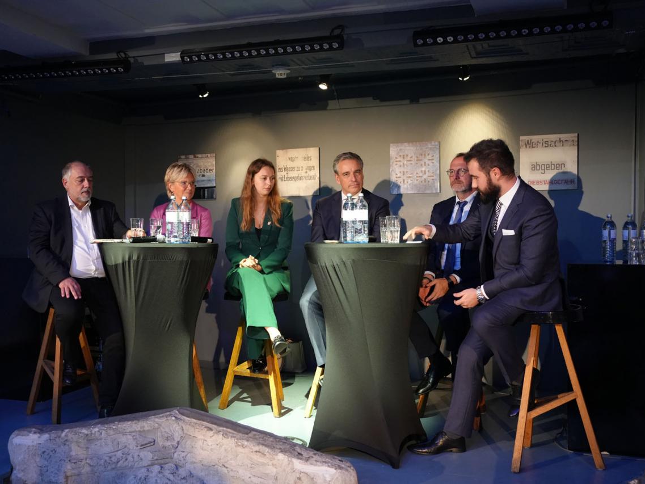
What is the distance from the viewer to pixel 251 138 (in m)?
5.62

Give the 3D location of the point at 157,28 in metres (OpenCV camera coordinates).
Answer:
(-1.20, -1.55, 4.28)

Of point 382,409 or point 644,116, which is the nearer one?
point 382,409

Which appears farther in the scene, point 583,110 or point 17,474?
point 583,110

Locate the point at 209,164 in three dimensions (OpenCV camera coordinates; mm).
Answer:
(-1106, -755, 5768)

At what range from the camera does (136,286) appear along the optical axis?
319 centimetres

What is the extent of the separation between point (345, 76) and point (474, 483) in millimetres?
3546

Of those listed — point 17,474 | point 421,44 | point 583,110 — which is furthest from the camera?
point 583,110

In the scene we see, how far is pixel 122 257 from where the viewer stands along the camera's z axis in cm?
316

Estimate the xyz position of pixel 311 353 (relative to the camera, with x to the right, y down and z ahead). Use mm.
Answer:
(-98, 1007, 5331)

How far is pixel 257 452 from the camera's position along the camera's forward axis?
255 centimetres

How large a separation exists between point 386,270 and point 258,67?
2.23 meters

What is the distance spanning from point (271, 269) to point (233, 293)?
0.32m

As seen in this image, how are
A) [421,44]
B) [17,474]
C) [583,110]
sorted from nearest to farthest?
[17,474] < [421,44] < [583,110]

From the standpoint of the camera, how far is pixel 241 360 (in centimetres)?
559

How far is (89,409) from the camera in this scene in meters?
4.05

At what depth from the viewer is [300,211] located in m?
5.45

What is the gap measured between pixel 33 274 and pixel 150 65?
1747 mm

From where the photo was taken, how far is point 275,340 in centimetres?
385

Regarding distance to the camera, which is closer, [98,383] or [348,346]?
[348,346]

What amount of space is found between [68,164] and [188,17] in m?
1.31

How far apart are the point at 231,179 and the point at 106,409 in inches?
106

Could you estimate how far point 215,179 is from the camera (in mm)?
5757
